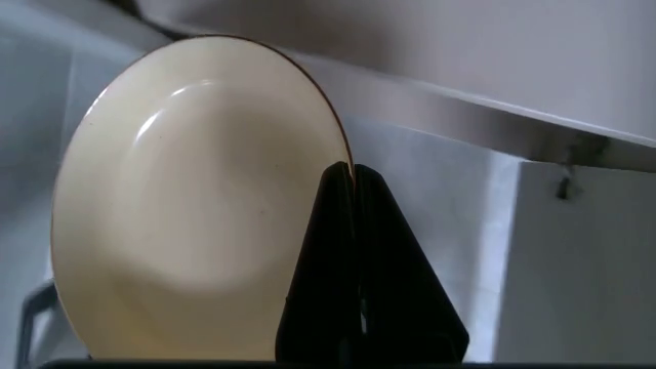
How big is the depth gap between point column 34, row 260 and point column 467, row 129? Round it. 0.19 m
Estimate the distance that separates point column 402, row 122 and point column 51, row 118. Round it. 0.67 m
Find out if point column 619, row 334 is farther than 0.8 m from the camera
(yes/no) No
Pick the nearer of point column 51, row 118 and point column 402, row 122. Point column 402, row 122
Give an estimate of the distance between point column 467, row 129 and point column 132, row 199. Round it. 0.47 m
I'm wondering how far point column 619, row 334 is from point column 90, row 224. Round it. 0.45 m
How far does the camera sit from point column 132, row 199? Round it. 0.18 m
